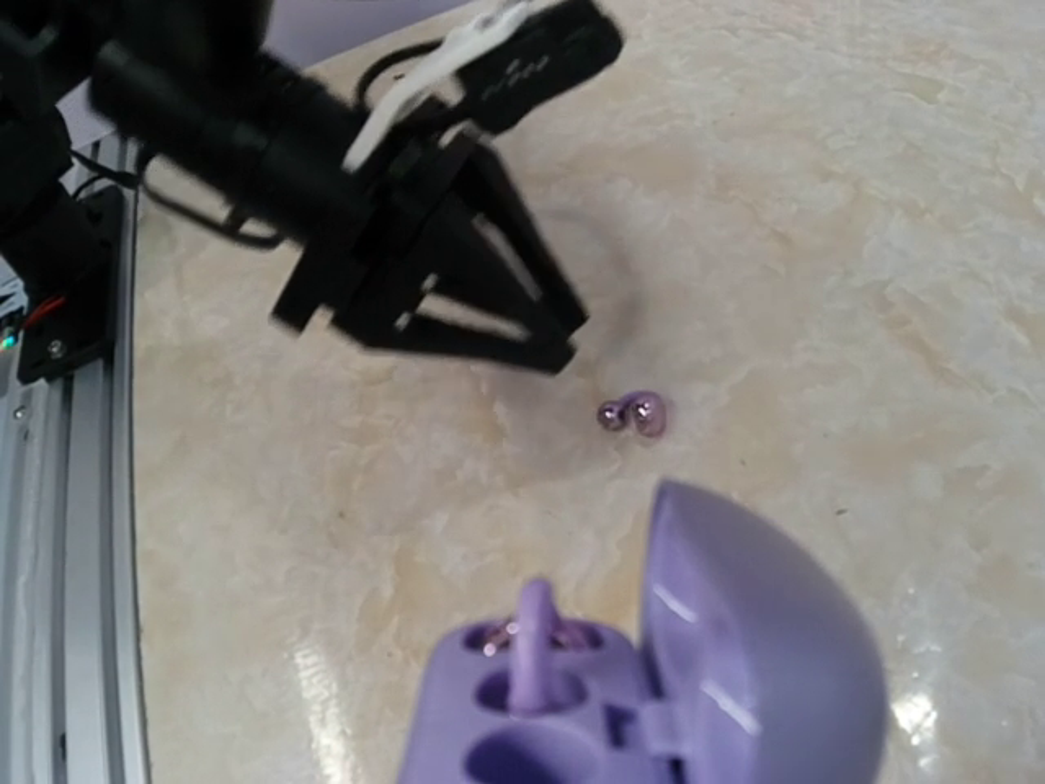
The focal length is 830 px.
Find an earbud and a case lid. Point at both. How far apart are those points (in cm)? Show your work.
Earbud: at (644, 409), depth ≈ 36.3 cm
Case lid: at (760, 657), depth ≈ 7.2 cm
Offset across the image ≈ 3.8 cm
Depth offset = 36.3 − 7.2 = 29.1 cm
Distance = √(offset across the image² + depth offset²) = √(3.8² + 29.1²) = 29.3 cm
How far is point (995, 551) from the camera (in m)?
0.284
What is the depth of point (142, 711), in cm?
32.7
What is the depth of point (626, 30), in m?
0.585
